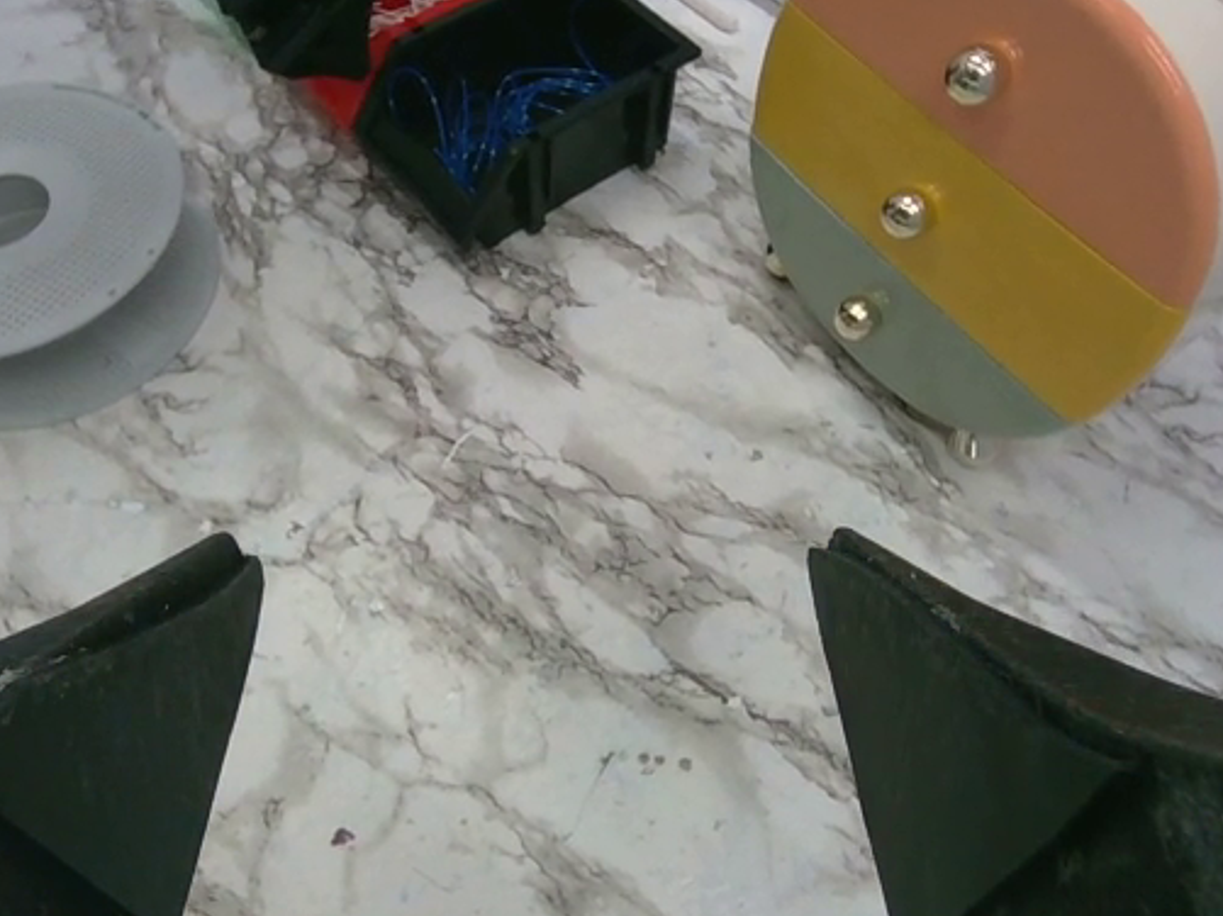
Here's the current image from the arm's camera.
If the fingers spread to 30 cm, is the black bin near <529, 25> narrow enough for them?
Yes.
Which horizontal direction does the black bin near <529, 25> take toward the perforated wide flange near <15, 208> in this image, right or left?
left
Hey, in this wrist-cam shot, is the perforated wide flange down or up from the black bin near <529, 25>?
down
